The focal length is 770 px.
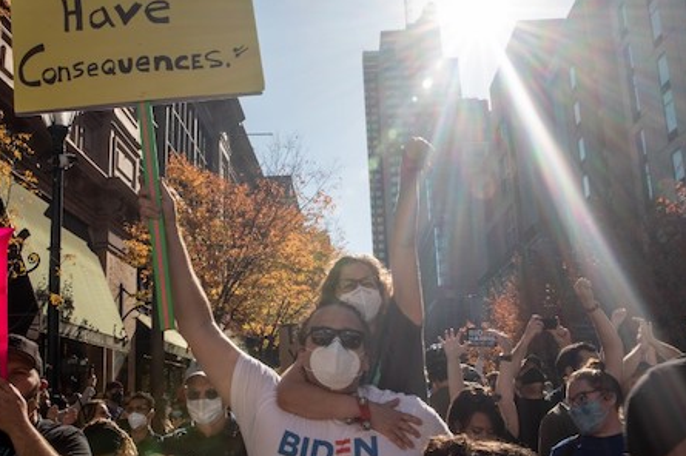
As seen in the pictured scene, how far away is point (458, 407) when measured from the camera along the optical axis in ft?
14.6

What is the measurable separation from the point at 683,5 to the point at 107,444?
36.6 meters

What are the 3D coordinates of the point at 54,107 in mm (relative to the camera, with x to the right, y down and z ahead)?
(-1338, -561, 3554)

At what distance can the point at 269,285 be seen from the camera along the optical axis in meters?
25.1

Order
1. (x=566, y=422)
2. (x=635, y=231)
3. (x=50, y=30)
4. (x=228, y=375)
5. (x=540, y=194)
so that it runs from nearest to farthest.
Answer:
(x=228, y=375) → (x=50, y=30) → (x=566, y=422) → (x=635, y=231) → (x=540, y=194)

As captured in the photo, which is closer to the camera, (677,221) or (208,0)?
(208,0)

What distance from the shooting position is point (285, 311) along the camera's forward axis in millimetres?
30715

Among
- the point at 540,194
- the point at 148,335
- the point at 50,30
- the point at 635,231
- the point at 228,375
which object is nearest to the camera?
the point at 228,375

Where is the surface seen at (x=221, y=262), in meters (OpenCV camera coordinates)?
(-3.82, 1.09, 24.07)

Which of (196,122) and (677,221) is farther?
(196,122)

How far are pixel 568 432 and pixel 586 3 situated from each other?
48.2 m

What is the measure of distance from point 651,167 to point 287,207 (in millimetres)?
23286

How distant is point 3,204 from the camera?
12.0 metres

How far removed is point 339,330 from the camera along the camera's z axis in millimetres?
2955

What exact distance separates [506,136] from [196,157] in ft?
146

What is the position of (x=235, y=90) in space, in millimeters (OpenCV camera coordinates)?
(-503, -641, 3587)

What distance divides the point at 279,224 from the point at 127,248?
5291mm

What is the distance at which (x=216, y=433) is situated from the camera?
4615mm

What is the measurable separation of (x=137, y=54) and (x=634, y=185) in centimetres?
4435

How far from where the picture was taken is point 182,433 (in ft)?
15.5

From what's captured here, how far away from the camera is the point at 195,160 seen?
35784 millimetres

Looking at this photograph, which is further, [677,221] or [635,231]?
[635,231]

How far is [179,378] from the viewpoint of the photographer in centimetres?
3005
